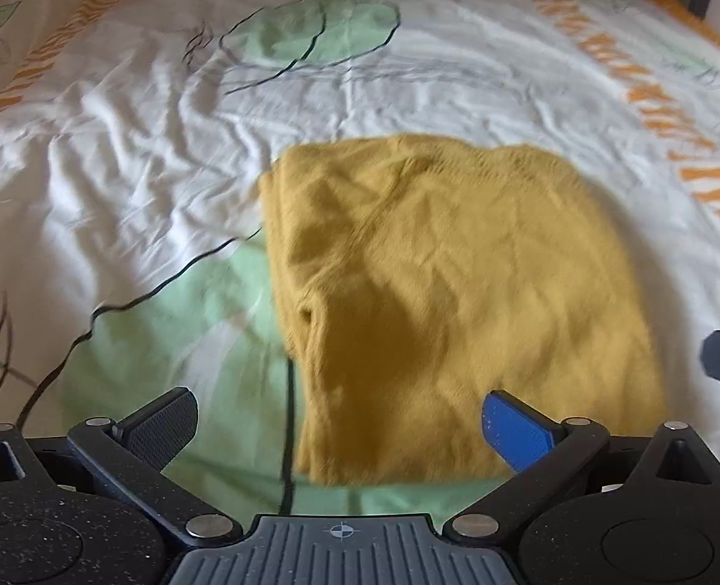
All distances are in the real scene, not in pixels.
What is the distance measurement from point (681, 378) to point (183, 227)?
1.071ft

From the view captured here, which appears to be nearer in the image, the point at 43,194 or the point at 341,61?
the point at 43,194

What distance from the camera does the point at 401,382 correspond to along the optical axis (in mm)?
192

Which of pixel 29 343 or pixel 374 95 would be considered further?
pixel 374 95

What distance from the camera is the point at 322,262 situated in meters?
0.219

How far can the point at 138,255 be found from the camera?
264mm

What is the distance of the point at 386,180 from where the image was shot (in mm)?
263

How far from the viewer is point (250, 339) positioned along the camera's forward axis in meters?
0.226

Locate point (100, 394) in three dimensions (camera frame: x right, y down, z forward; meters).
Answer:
(-0.134, 0.053, 0.202)

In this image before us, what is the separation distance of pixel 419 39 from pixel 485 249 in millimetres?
373

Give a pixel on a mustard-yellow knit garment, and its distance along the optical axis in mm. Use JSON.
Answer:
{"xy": [455, 299], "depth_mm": 213}

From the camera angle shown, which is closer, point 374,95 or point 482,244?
point 482,244

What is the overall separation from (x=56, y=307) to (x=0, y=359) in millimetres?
51

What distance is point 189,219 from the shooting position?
28.5cm

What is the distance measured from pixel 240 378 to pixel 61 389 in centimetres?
10.4

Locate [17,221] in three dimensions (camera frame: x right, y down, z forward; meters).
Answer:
(-0.274, -0.057, 0.281)

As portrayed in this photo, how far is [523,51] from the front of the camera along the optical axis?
48.5 centimetres

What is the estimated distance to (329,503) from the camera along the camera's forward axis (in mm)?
177
